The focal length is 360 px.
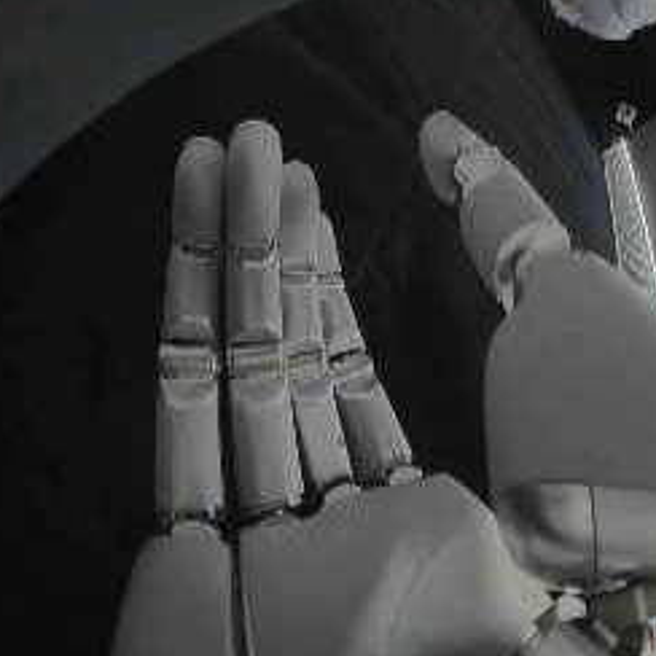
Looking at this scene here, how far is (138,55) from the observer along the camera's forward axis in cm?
20.8

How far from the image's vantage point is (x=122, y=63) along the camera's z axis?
200 millimetres

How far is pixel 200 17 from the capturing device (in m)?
0.233

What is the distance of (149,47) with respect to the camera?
211 mm

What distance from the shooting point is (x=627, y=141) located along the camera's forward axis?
1771mm
